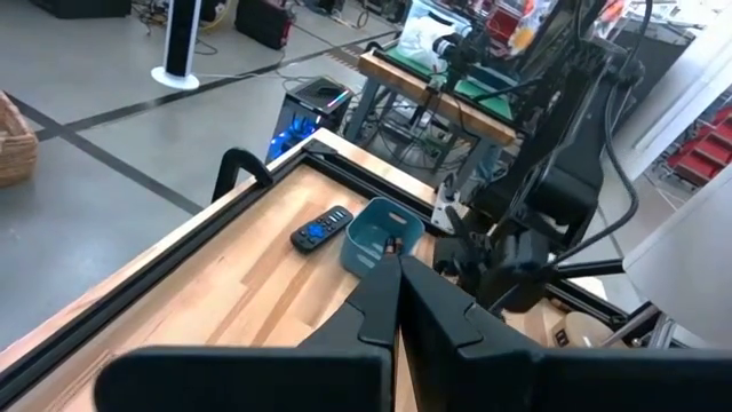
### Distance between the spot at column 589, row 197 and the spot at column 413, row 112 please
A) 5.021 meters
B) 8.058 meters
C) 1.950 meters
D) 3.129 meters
D

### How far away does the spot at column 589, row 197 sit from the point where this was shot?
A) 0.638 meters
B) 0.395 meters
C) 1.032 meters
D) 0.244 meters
B

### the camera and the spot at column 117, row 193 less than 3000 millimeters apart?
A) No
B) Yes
B

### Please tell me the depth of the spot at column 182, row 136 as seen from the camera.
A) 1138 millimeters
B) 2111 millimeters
B

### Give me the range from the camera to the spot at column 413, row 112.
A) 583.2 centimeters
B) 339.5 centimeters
B

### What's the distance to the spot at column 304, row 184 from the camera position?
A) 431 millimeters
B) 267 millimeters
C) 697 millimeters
C

